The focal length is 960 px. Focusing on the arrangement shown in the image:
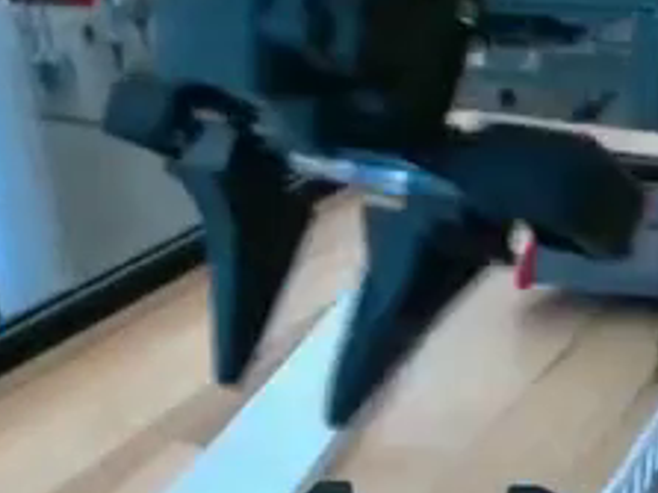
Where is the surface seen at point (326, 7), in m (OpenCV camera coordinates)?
(-0.001, -0.069, 0.288)

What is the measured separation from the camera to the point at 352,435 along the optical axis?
439mm

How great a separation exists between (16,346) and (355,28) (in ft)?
1.063

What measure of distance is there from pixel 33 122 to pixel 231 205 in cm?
171.1

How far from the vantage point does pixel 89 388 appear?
0.499 m

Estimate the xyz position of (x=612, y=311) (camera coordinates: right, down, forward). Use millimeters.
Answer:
(158, 37, 531)

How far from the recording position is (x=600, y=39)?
9.535 ft

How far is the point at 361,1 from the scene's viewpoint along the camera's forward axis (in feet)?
0.945

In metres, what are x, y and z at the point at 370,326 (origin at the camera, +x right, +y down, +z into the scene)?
(0.013, 0.025, 0.298)

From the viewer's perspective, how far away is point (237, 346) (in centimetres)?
34.0

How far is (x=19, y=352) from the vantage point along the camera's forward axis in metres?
0.528

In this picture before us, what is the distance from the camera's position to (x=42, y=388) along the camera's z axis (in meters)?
0.502

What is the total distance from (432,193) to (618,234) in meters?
0.057

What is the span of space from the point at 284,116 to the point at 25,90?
67.92 inches

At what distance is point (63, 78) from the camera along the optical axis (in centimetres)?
565.3

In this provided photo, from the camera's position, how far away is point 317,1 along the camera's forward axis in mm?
288

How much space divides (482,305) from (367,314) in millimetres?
264
